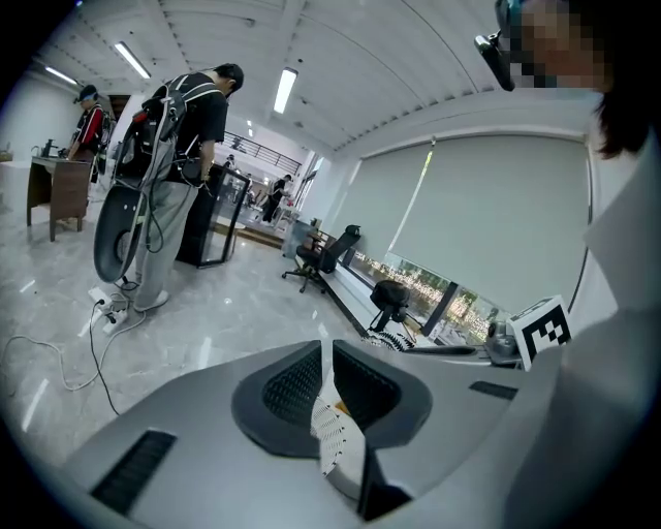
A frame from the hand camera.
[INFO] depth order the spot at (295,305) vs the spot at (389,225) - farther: spot at (389,225)
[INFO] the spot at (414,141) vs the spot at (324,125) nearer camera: spot at (414,141)
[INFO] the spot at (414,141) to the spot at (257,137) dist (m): 4.27
